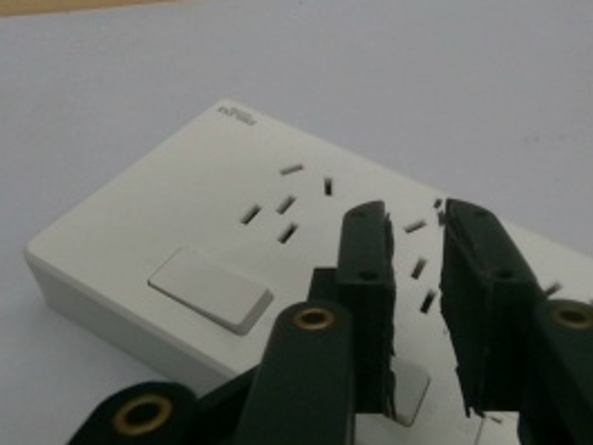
Question: How far is the point at [269, 144] from me, looking through this camera? Use centimeters. Reply in plain English.
Answer: The depth is 16.8 cm.

Question: How far is the point at [321, 193] from where the picture was taken? Use centimeters. Reply in plain English.
Answer: The camera is 15.4 cm from the point at [321, 193].

Question: How far is the power strip at [180, 224] from me, looking through this camera? Use centimeters. Reply in plain English.
Answer: The power strip at [180, 224] sits about 14.3 cm away.

Question: Can you tell if the point at [571, 231] is more than 24 cm away from the camera?
Answer: no

Question: Looking at this photo, is the point at [115, 285] or the point at [119, 191] farther from where the picture was taken? Reply in plain English.
Answer: The farther one is the point at [119, 191].

